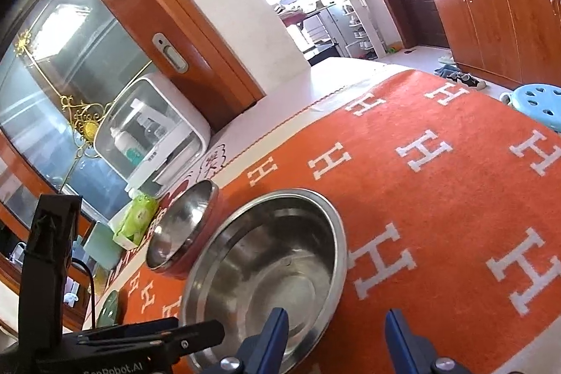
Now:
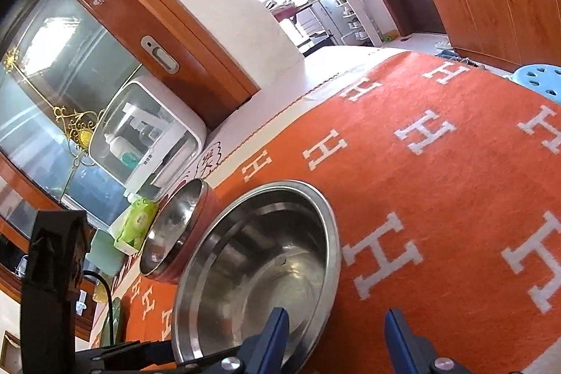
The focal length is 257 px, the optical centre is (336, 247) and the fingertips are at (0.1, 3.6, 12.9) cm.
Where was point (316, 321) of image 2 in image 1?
[321, 319]
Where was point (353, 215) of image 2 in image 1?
[354, 223]
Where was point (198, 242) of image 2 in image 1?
[208, 241]
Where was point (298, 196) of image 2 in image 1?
[309, 204]
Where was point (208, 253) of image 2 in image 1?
[217, 251]
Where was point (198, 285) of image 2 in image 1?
[207, 280]
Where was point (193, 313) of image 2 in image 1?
[201, 305]
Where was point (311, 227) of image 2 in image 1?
[318, 232]
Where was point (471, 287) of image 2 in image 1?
[458, 291]
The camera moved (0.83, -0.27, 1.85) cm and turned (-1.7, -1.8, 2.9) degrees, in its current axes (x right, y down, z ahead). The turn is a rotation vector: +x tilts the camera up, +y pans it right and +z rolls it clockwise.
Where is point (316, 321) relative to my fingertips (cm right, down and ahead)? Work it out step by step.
Same point in image 1: (321, 319)
Lens distortion: too large to triangulate
Estimated depth ≈ 10.5 cm
Right of the camera ≈ -0.8 cm
Down from the camera ≈ 3.2 cm
Offset = (right, down, depth) − fingertips = (-0.8, 3.2, 10.5) − (0.1, 3.6, 12.9) = (-0.9, -0.4, -2.4) cm
Would the fingertips close on that exact spot? maybe
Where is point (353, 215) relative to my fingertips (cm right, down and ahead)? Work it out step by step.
Same point in image 1: (354, 223)
Lens distortion: small
Without the rotation = (354, 223) rotated by (1.7, 1.8, -2.9) degrees = (361, 214)
Parallax in x = 361 − 353 = 8 px, too small to triangulate
Estimated depth ≈ 19.1 cm
Right of the camera = (x − centre x) × depth / focal length = (353 − 336) × 19.1 / 257 = 1.3 cm
Down from the camera = (y − centre y) × depth / focal length = (215 − 247) × 19.1 / 257 = -2.4 cm
Offset = (right, down, depth) − fingertips = (1.3, -2.4, 19.1) − (0.1, 3.6, 12.9) = (1.2, -6.0, 6.2) cm
Would the fingertips close on that exact spot? no
